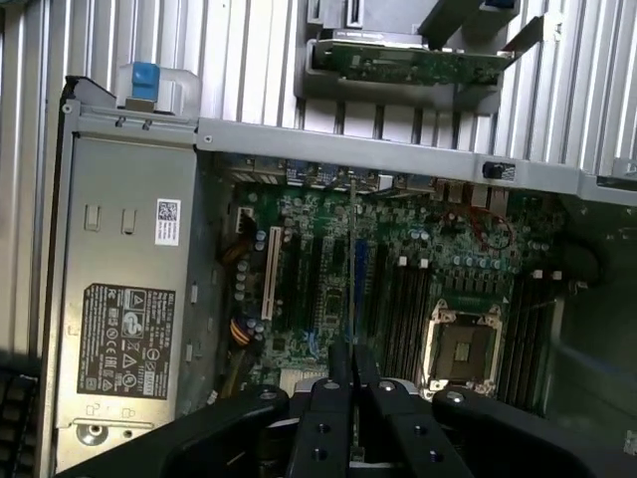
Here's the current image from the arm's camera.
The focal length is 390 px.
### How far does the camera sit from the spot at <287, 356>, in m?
The depth is 0.381m.

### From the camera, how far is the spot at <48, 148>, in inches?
Depth: 14.4in.

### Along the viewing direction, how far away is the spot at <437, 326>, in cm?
38.9cm, roughly.

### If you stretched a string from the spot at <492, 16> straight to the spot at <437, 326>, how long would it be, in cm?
Looks like 29.4cm.

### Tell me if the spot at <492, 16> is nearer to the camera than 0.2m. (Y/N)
N.

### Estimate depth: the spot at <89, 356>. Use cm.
I'd estimate 22.1cm.

